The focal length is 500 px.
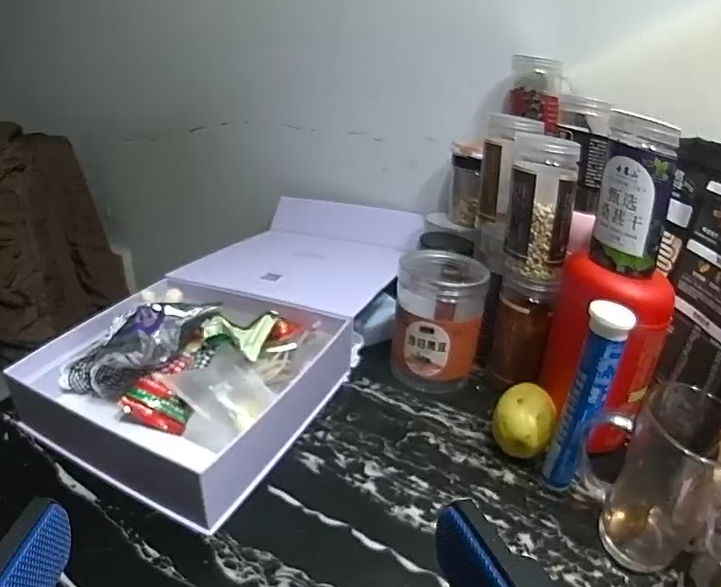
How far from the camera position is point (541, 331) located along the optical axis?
0.431 m

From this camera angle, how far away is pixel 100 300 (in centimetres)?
92.9

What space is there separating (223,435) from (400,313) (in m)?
0.188

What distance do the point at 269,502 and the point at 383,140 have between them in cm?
48.7

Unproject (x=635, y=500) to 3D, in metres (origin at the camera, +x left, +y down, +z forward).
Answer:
(-0.195, 0.128, 0.285)

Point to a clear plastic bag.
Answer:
[219,396]

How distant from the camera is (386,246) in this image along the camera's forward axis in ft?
2.161

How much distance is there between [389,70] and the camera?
609mm

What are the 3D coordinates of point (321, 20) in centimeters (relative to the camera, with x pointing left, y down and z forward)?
(3.5, -37.8, 62.3)

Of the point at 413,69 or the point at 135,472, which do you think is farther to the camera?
the point at 413,69

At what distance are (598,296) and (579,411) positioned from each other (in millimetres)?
84

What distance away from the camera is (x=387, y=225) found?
663 millimetres

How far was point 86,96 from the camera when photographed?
0.901m

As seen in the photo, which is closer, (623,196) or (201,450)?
(623,196)

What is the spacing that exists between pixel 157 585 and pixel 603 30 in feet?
2.144

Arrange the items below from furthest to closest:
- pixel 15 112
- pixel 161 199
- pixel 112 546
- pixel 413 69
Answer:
pixel 15 112 > pixel 161 199 > pixel 413 69 > pixel 112 546

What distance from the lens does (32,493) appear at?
0.951 ft

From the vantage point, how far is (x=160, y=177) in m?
0.877

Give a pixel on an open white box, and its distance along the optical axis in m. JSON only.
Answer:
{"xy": [183, 486], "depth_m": 0.277}
